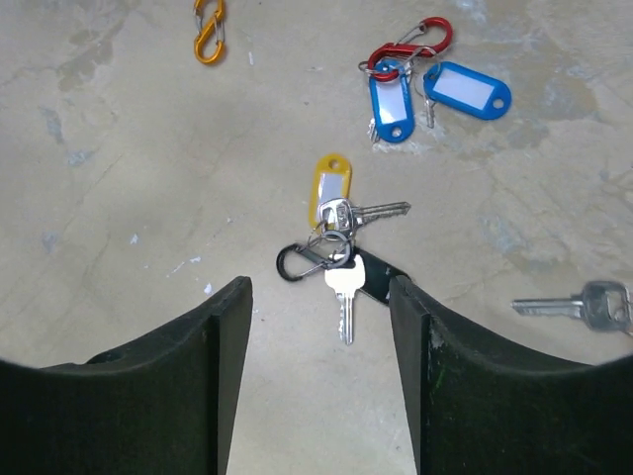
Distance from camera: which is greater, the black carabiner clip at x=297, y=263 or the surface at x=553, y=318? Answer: The black carabiner clip at x=297, y=263
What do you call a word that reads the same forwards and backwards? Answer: A word that reads the same both ways is called a palindrome.
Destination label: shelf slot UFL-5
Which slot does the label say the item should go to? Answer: It should go to slot UFL-5.
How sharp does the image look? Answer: Slightly soft and grainy
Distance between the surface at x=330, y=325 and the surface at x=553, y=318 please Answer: 120 millimetres
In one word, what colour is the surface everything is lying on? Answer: Grey
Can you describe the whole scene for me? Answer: Several keys, coloured key tags and carabiner clips are spread out on a worn, pale grey surface. A bunch with a yellow tag lies near the middle, and another with blue tags and a red clip is towards the top. Two black gripper fingers reach in from the bottom.
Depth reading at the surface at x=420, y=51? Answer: 219 millimetres
